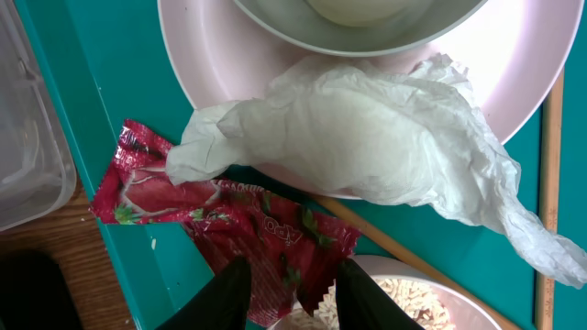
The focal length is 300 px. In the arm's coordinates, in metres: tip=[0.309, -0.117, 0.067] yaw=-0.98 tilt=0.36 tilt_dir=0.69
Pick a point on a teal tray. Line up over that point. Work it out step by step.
Teal tray: pixel (96, 40)
Where the gripper would land: (293, 254)
Offset right in the picture: about -0.108 m
Offset up in the picture: about 0.093 m
Picture right, in the arm's axes = (cos(yaw), sin(yaw)) = (cos(-0.98), sin(-0.98)) = (0.557, -0.830)
Picture up, in the arm's axes = (-sin(yaw), cos(yaw)) = (0.830, 0.557)
Move = offset right * picture right + offset up * picture up = -0.108 * (0.557, -0.830) + 0.093 * (0.830, 0.557) = (0.017, 0.141) m
Goal = tip + move = (0.309, -0.117) + (0.017, 0.141) = (0.326, 0.024) m
Length of the move = sqrt(0.017^2 + 0.141^2) = 0.142 m
Already lined up (within 0.02 m)? 0.142 >= 0.02, so no
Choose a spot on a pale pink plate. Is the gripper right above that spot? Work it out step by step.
Pale pink plate: pixel (510, 42)
Where the gripper would land: (293, 254)
Offset right in the picture: about 0.103 m
Offset up in the picture: about 0.090 m
Picture right, in the arm's axes = (cos(yaw), sin(yaw)) = (cos(-0.98), sin(-0.98)) = (0.557, -0.830)
Picture up, in the arm's axes = (-sin(yaw), cos(yaw)) = (0.830, 0.557)
Move = offset right * picture right + offset up * picture up = 0.103 * (0.557, -0.830) + 0.090 * (0.830, 0.557) = (0.132, -0.035) m
Goal = tip + move = (0.309, -0.117) + (0.132, -0.035) = (0.441, -0.152) m
Length of the move = sqrt(0.132^2 + (-0.035)^2) = 0.137 m
Lined up (within 0.02 m)? 0.137 >= 0.02, so no
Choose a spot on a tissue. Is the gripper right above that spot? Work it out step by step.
Tissue: pixel (382, 134)
Where the gripper would land: (293, 254)
Offset right in the picture: about 0.032 m
Offset up in the picture: about 0.044 m
Picture right, in the arm's axes = (cos(yaw), sin(yaw)) = (cos(-0.98), sin(-0.98)) = (0.557, -0.830)
Picture up, in the arm's axes = (-sin(yaw), cos(yaw)) = (0.830, 0.557)
Move = offset right * picture right + offset up * picture up = 0.032 * (0.557, -0.830) + 0.044 * (0.830, 0.557) = (0.054, -0.002) m
Goal = tip + move = (0.309, -0.117) + (0.054, -0.002) = (0.363, -0.119) m
Length of the move = sqrt(0.054^2 + (-0.002)^2) = 0.054 m
Lined up (within 0.02 m)? 0.054 >= 0.02, so no
